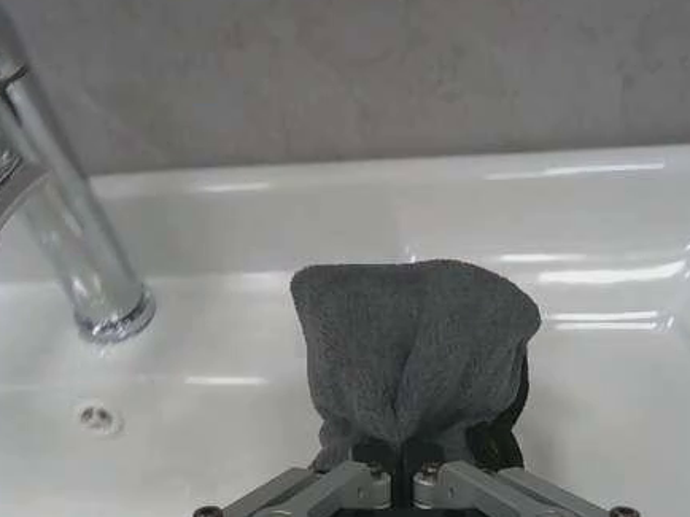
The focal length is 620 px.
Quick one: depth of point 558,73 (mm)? 349 mm
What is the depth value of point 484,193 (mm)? 371 mm
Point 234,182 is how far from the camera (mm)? 384 mm
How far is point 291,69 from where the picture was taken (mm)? 357 mm
